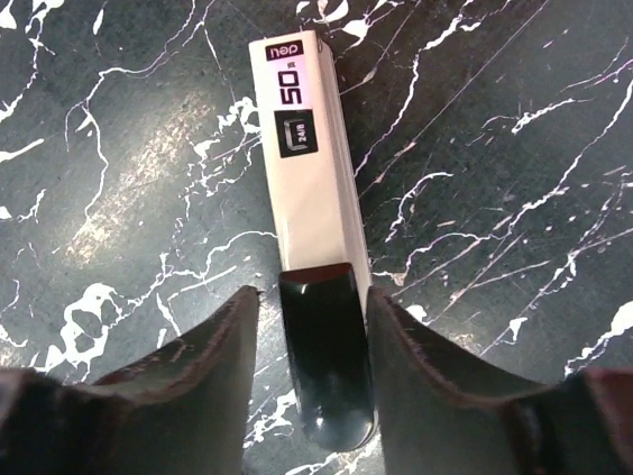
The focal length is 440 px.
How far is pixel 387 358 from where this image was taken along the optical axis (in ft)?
0.336

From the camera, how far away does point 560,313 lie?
196mm

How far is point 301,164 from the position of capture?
0.147m

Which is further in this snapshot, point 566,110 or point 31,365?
point 31,365

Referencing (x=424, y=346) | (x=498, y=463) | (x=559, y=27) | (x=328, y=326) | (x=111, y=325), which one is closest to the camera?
(x=498, y=463)

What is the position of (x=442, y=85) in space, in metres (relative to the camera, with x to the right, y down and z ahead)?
(0.053, -0.063, 0.183)

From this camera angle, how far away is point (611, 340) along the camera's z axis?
0.646 feet

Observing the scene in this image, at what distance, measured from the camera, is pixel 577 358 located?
0.199m

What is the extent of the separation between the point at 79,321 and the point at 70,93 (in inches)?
4.07

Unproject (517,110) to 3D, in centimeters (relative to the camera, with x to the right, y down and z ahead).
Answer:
(8.4, -5.3, 18.3)

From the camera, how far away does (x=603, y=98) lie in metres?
0.181

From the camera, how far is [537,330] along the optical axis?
0.198m

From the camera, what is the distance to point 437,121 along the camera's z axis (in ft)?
0.607

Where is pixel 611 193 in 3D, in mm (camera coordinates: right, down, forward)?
(127, -19, 187)

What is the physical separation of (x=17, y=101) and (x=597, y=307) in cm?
27.2

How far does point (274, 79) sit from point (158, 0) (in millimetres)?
75

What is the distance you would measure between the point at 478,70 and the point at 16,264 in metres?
0.223

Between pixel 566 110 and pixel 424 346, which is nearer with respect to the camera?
pixel 424 346

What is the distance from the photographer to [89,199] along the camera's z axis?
7.74 inches

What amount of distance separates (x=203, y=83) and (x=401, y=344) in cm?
14.4

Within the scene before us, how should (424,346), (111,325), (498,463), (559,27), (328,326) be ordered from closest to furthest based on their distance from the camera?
(498,463), (424,346), (328,326), (559,27), (111,325)

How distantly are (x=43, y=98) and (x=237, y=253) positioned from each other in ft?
0.353

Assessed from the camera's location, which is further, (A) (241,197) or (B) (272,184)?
(A) (241,197)
